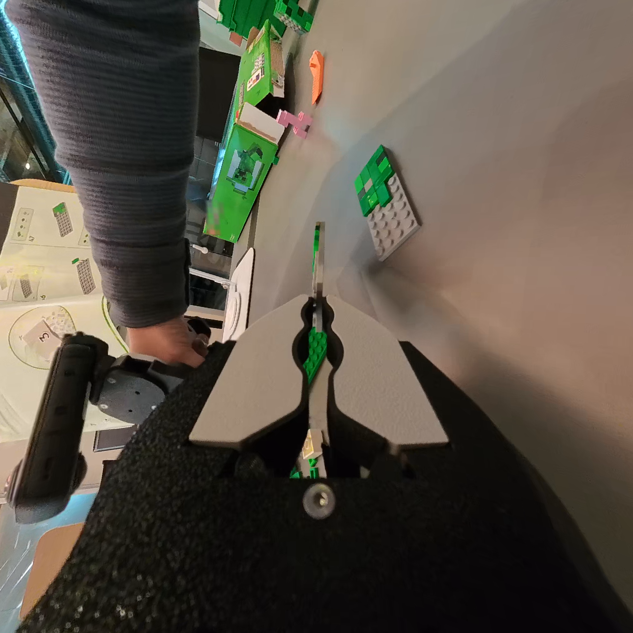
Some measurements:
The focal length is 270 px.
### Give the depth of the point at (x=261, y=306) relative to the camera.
38.6 cm.

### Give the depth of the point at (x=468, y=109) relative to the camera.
13.6 cm.

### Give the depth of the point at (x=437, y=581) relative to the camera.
4.1 cm.

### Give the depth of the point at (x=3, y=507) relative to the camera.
263.3 cm.

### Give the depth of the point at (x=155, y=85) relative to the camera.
16.7 cm.

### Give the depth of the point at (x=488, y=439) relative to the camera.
6.4 cm.

